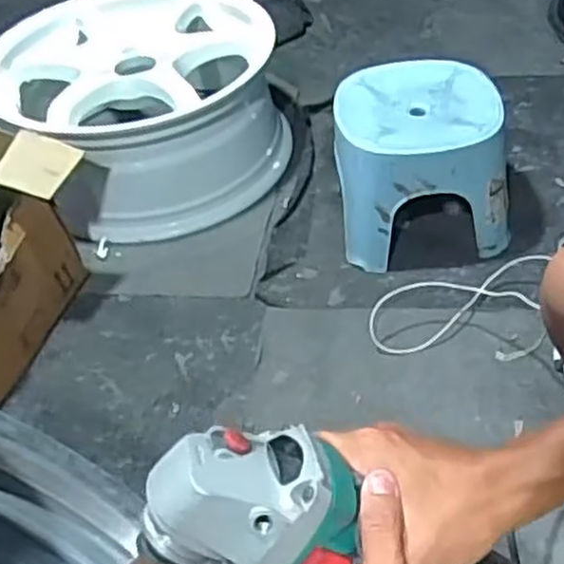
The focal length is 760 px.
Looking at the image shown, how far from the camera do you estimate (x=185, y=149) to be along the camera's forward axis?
44.94 inches

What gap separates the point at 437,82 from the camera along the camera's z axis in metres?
1.05

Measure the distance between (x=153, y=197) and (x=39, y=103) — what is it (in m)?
0.29

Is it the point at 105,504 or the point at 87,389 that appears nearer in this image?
the point at 105,504

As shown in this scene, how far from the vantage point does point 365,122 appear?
998mm

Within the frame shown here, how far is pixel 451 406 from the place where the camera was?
2.927 feet

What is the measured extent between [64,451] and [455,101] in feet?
2.23

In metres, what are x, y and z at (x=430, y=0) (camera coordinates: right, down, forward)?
(0.321, -0.608, 1.583)

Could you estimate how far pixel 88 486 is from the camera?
628 millimetres

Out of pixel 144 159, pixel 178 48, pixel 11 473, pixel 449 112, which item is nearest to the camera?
pixel 11 473

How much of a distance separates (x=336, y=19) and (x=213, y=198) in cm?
63.0

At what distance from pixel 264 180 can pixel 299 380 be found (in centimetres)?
39.5

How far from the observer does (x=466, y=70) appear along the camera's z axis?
1.06 meters

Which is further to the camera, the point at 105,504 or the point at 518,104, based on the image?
the point at 518,104

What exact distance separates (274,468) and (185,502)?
0.05m

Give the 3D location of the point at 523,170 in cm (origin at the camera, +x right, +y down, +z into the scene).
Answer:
(39.1, -18.1, 117.6)

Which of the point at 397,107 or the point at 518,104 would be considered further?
the point at 518,104

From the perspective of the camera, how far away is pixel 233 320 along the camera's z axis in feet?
3.47

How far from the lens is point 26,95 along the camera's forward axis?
127.5 centimetres

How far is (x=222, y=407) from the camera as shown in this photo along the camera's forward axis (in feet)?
3.12

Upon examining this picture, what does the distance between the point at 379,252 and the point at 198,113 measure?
1.055ft

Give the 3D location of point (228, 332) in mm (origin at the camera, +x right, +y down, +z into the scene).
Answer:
(-66, 67, 1045)

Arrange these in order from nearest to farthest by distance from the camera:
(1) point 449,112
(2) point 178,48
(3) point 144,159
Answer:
(1) point 449,112 < (3) point 144,159 < (2) point 178,48
